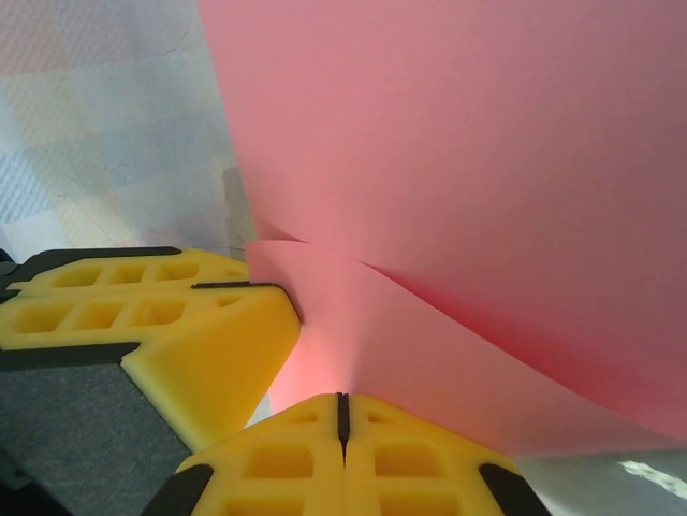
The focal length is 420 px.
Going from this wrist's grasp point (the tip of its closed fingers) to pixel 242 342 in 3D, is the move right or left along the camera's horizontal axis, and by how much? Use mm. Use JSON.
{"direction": "left", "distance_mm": 23}

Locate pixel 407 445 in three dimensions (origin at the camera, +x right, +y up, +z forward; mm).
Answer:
(12, -31, 70)

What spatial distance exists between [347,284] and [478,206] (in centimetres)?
3.5

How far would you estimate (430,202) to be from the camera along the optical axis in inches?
2.73

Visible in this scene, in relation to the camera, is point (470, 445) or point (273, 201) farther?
point (273, 201)

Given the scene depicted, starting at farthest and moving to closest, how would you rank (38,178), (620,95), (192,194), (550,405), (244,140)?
(38,178), (192,194), (244,140), (550,405), (620,95)

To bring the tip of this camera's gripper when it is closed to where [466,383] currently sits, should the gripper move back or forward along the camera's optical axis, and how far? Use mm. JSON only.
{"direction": "back", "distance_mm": 18}

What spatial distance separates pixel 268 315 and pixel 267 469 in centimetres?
3.4

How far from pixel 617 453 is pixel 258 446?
0.057 m

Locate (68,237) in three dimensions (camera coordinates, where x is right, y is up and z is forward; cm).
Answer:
(-17.5, 1.5, 27.1)

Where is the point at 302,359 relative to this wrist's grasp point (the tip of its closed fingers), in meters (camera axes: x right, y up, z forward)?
(-0.011, 0.009, 0.016)

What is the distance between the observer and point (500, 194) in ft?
0.199

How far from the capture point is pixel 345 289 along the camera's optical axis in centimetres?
9.0

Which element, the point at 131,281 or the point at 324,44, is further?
the point at 131,281

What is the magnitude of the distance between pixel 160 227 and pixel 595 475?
0.147 meters

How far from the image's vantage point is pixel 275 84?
0.083 metres

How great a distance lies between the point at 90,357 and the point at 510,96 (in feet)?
0.267

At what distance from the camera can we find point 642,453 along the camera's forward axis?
62 mm

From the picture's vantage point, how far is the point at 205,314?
0.090 m

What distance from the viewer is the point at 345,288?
90 mm

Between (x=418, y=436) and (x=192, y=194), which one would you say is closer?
(x=418, y=436)

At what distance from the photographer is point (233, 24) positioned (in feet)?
0.274

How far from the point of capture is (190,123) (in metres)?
0.110

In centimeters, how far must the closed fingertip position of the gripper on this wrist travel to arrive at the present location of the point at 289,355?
2.1

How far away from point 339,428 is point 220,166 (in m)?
0.071

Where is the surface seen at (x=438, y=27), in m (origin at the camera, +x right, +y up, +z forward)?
(0.013, 0.031, 0.056)

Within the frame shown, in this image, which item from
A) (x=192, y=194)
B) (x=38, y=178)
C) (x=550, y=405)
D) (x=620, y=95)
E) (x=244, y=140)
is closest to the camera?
(x=620, y=95)
